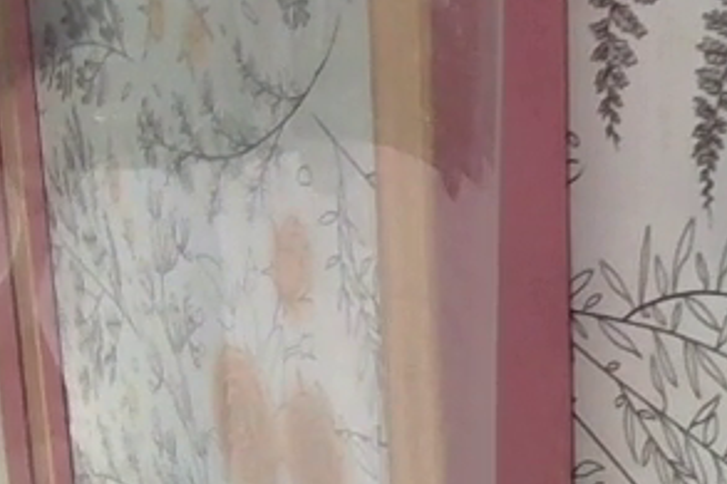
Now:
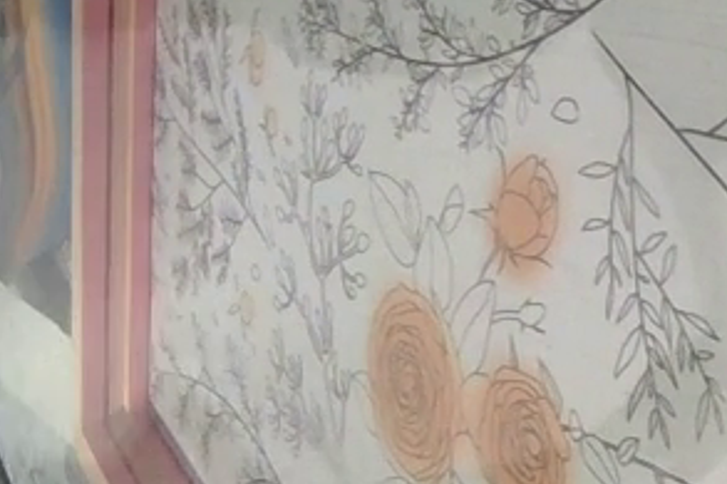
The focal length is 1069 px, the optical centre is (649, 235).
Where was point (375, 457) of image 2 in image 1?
out of view
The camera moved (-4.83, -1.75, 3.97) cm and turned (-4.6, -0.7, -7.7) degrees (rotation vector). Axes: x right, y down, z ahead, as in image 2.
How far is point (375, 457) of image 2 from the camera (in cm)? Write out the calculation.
Same point in image 1: out of view, so can't triangulate
Depth: about 22.9 cm
